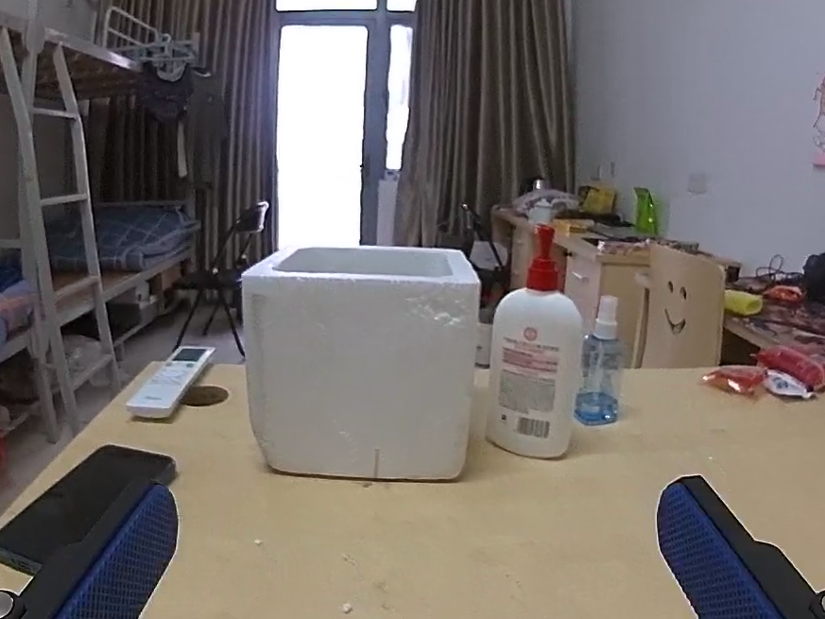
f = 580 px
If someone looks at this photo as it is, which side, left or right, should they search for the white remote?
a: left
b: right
a
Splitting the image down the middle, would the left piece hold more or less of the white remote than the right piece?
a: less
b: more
b
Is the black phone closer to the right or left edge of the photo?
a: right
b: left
b
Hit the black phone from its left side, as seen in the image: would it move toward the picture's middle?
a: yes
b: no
a
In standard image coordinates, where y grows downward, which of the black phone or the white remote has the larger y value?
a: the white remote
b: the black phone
b
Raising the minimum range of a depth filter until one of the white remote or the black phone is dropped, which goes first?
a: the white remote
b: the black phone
b
